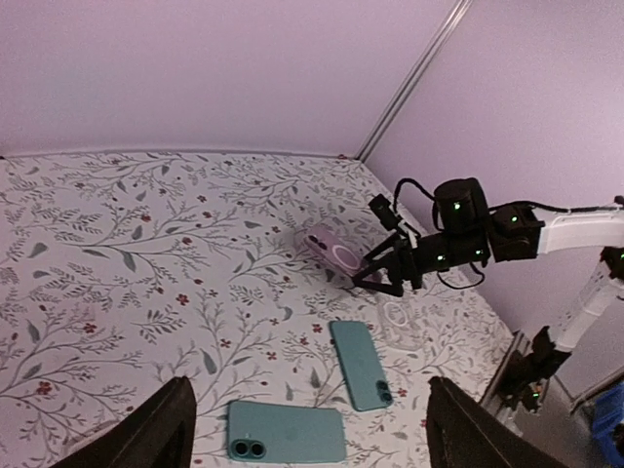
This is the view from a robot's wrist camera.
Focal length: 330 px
how far away is the point at (x=395, y=83) from the camera in this shot
Answer in cm. Answer: 89.8 cm
What depth would a depth sensor at the camera report for the point at (x=48, y=398) (cm)? Answer: 23.1 cm
Find the distance between the point at (x=63, y=162) and the camera. Answer in cm. Answer: 44.7 cm
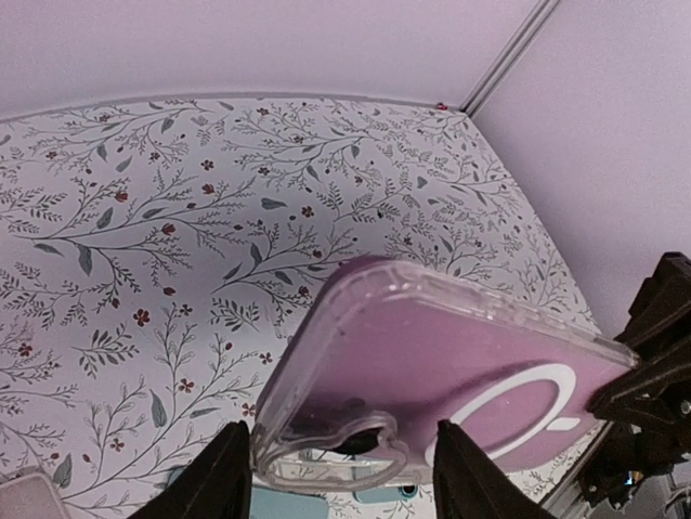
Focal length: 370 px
how far away is the point at (x=101, y=173) from the camera in this shot
Answer in cm. Answer: 36.9 cm
What depth would a depth sensor at the camera report for the point at (x=374, y=407) (cm)? Answer: 8.9 cm
Find the distance between the point at (x=521, y=378) and the camera. Answer in cm. Answer: 9.1 cm
